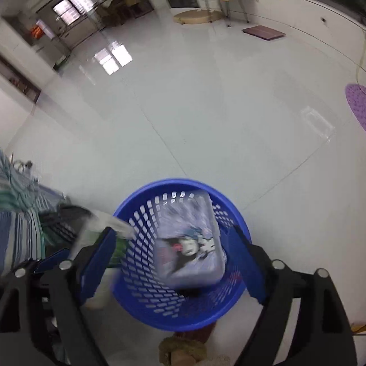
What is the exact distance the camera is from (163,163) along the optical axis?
1.906ft

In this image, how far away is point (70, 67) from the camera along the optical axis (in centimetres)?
179.6

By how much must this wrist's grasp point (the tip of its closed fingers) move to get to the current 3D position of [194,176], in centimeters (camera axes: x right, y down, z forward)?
(4.4, -6.0, 40.4)

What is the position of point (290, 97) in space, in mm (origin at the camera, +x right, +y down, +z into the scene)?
(447, -349, 546)

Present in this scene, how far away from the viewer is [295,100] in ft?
1.75

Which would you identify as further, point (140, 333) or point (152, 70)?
point (152, 70)

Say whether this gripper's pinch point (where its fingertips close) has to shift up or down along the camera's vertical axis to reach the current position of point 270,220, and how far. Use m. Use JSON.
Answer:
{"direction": "down", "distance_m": 0.061}

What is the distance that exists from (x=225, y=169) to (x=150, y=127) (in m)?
0.35

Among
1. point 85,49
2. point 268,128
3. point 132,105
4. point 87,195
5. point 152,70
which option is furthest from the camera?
point 85,49

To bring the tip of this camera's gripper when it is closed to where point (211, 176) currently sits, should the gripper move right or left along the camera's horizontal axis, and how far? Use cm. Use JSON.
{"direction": "right", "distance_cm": 9.5}

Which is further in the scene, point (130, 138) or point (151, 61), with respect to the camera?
point (151, 61)

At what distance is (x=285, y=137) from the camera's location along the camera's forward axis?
1.614 feet

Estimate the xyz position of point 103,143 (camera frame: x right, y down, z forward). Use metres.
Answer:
(-0.360, -0.183, 0.713)

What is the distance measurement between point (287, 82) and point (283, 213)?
0.60 meters

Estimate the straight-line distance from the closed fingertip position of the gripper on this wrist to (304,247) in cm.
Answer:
43.8

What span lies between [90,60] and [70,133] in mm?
1434

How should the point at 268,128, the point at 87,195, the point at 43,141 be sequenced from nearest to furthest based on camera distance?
the point at 268,128
the point at 87,195
the point at 43,141

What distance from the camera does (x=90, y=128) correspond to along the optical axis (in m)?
0.80

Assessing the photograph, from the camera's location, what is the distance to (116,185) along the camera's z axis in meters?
0.60

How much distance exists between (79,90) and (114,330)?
1.61 metres

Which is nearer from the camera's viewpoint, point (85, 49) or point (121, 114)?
point (121, 114)

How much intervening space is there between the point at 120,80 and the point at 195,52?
0.51 metres

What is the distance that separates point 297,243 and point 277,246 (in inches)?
2.38

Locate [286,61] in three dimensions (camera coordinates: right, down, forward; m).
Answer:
(0.581, -0.659, 0.638)

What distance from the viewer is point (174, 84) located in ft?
2.41

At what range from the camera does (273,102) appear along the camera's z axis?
55.6cm

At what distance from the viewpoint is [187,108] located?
25.34 inches
